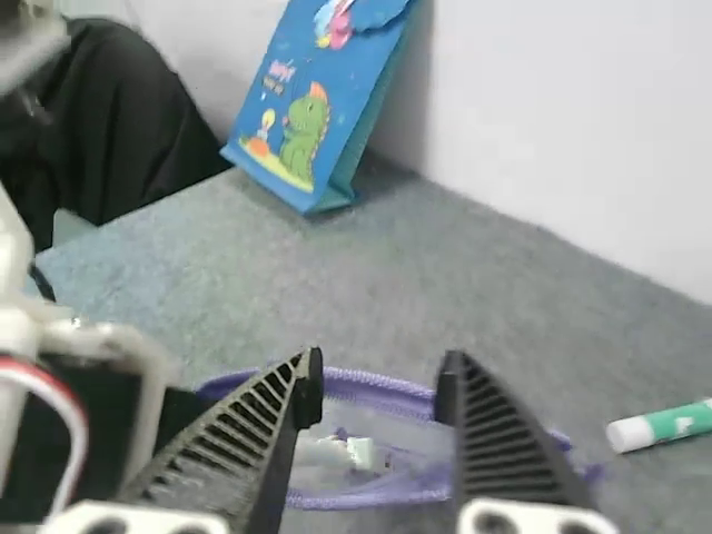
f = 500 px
Estimate the distance from the camera to the blue gift bag at [323, 101]. (Unit: centimetres) -> 55.7
How far apart are the surface at [308, 190] and the blue gift bag at [323, 101] in real space, point to point in centimetres? -> 10.0
How far off is the surface at [530, 322] from the surface at [98, 512] in centimetres? -> 37.6
the depth at the surface at [530, 322] in centimetres? -> 40.5
Camera distance of the surface at [98, 512] in centimetres? -> 7.0
How far would I have to move to get from the surface at [594, 75] to the surface at [692, 361] in a straight line in centimetres? -> 24.4
How far is the surface at [260, 417] located from the surface at [275, 65] in centimetres? -> 58.1
